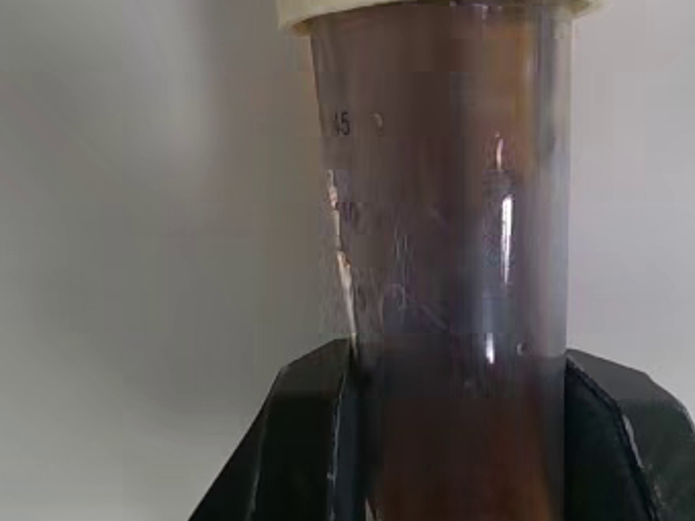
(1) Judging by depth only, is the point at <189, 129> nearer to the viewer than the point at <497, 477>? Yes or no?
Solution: no
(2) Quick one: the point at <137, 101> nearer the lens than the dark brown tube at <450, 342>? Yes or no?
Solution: no
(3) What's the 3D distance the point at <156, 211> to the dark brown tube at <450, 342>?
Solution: 5.1 centimeters
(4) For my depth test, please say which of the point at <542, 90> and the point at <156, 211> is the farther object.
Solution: the point at <156, 211>
